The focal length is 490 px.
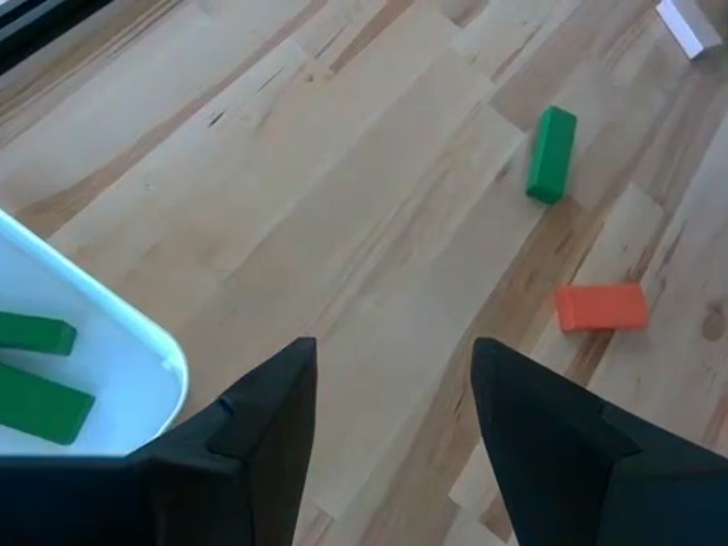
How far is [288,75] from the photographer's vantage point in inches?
13.55

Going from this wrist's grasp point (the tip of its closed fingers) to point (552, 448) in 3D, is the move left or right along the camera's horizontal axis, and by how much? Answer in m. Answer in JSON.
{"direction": "right", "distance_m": 0.020}

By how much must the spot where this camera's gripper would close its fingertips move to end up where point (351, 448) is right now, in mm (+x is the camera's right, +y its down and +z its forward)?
(-16, 79, 168)

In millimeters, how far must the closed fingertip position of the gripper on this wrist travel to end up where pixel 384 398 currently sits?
189

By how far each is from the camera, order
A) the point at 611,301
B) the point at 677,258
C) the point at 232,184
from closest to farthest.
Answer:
the point at 232,184
the point at 611,301
the point at 677,258

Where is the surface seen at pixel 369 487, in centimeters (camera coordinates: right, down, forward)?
(0.3, 12.0, 27.3)

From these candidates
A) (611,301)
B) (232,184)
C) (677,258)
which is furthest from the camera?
(677,258)

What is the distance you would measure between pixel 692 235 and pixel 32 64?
485mm

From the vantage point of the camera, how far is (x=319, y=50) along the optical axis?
1.172ft

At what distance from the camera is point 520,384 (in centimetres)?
8.4

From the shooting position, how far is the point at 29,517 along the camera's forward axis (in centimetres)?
3.5

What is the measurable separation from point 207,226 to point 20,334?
0.364 ft

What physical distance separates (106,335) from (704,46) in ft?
1.781

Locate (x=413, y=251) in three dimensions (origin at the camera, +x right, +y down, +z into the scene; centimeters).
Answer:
(3.2, -1.5, 32.6)

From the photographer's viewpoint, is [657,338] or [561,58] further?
[561,58]

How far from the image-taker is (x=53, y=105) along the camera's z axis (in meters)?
0.294

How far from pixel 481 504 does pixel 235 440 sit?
0.265m

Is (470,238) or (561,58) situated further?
(561,58)

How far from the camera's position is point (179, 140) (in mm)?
308

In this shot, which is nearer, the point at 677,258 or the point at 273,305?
the point at 273,305

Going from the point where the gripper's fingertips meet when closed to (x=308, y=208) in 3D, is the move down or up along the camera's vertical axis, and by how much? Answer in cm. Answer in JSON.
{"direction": "up", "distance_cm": 6.1}

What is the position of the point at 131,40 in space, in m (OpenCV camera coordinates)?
(-0.154, -0.154, 0.321)

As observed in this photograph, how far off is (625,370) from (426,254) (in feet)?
0.525

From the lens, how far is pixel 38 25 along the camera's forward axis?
296 millimetres

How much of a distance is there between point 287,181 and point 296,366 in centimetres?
24.6

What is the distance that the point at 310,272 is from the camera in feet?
0.996

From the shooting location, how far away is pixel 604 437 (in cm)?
6.5
